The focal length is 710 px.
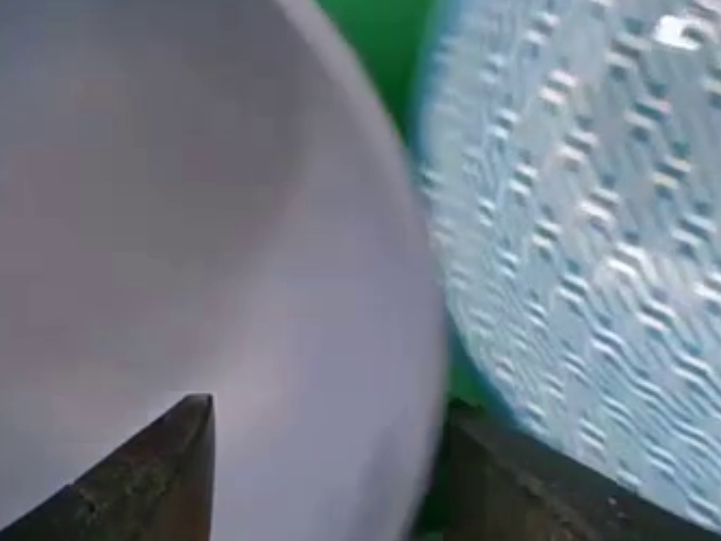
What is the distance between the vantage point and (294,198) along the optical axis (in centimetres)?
12.5

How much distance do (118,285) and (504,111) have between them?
84mm

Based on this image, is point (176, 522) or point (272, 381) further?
point (272, 381)

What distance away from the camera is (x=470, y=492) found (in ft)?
0.292

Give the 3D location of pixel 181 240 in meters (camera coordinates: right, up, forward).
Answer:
(-0.036, 0.006, 0.136)

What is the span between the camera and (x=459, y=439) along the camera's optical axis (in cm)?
9.3

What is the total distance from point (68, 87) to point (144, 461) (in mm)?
80

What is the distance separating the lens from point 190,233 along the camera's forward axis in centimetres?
13.6

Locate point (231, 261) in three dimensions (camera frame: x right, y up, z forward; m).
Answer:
(-0.026, 0.002, 0.136)

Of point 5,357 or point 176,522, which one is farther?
point 5,357

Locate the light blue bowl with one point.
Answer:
(687, 209)

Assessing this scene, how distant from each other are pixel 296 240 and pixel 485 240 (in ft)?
0.112

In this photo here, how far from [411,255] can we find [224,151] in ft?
0.132

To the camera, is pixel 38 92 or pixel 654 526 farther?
pixel 38 92

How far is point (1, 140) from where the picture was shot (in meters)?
0.132

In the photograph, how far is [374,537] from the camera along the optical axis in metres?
0.108

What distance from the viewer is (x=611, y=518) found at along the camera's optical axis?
0.230ft

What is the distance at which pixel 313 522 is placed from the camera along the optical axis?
118mm
